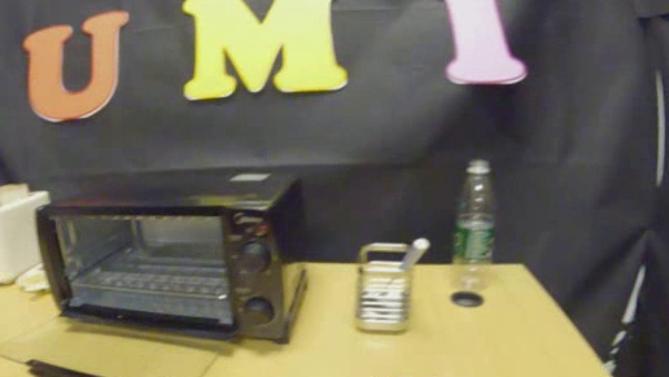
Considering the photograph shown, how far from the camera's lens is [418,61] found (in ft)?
2.73

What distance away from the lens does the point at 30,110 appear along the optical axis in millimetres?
796

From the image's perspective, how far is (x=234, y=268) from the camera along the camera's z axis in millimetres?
475

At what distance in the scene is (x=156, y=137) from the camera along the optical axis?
2.845 ft

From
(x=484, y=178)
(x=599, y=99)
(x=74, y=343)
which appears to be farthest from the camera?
(x=599, y=99)

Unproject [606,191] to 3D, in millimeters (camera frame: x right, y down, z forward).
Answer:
(654, -14, 835)

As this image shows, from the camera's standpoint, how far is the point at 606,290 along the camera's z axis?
88.2cm

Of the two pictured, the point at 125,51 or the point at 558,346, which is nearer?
the point at 558,346

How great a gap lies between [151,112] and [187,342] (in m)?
0.61

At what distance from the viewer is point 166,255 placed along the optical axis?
65.0 centimetres

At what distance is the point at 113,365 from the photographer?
0.41 metres

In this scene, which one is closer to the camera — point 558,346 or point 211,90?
point 558,346

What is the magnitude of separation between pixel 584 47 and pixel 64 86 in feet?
4.05

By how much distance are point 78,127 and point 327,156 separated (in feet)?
1.95

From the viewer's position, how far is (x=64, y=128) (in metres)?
0.84

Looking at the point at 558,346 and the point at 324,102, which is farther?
the point at 324,102

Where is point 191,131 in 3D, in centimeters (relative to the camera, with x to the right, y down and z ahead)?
(-31.1, -14.8, 86.9)

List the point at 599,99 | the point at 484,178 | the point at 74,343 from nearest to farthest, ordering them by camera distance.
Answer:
the point at 74,343
the point at 484,178
the point at 599,99

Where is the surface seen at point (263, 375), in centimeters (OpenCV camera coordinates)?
(-7.6, 24.4, 42.9)

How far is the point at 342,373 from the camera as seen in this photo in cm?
44.2

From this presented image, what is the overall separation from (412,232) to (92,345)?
26.30 inches

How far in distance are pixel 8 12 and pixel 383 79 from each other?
939mm

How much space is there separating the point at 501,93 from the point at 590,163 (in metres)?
0.28
